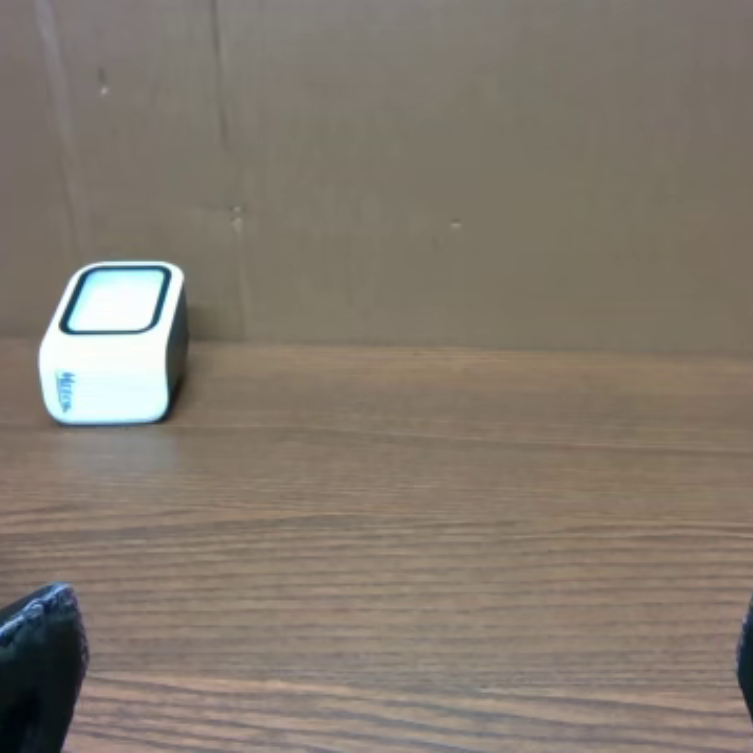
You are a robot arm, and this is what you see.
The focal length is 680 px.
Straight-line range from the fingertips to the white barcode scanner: 44.7 cm.
